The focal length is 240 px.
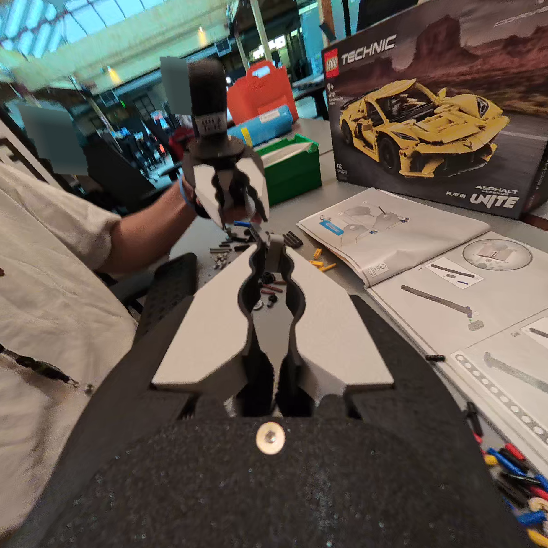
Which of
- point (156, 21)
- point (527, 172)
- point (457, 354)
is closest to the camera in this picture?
point (457, 354)

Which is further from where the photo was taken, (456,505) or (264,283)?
(264,283)

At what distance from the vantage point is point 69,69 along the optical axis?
4.795m

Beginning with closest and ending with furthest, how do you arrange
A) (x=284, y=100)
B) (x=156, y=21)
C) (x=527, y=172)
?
(x=527, y=172) < (x=284, y=100) < (x=156, y=21)

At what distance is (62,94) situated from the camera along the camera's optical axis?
5019mm

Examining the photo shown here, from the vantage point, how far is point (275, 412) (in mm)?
249

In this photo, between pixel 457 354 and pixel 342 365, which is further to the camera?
pixel 457 354

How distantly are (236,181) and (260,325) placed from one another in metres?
0.203

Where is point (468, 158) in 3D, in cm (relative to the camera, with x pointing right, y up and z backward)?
(28.1, 16.7, -34.3)

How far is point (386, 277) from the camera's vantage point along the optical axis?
1.060 ft

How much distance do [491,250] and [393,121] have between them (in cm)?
26.5

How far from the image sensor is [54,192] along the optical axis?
41.0cm

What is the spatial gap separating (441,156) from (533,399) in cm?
34.3

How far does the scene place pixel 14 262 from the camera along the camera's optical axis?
11.87 inches

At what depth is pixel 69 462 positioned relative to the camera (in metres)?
0.050

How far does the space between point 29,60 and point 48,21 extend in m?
0.790

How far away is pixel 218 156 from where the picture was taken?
11.88 inches

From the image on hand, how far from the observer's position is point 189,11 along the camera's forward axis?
485.8 centimetres

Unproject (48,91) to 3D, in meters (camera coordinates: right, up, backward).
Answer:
(-4.565, 3.683, -4.855)

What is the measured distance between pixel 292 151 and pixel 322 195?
13.0 centimetres

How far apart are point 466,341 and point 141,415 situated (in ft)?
0.944

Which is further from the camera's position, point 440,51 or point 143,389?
point 440,51

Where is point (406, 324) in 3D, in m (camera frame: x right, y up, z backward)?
(0.150, -0.058, -0.269)
